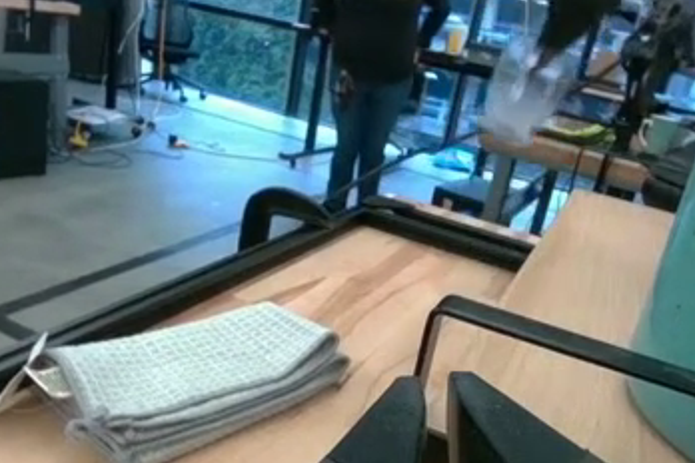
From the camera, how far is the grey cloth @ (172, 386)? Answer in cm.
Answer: 38.1 centimeters
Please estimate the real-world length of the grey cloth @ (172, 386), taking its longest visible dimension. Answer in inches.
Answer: 7.0 inches
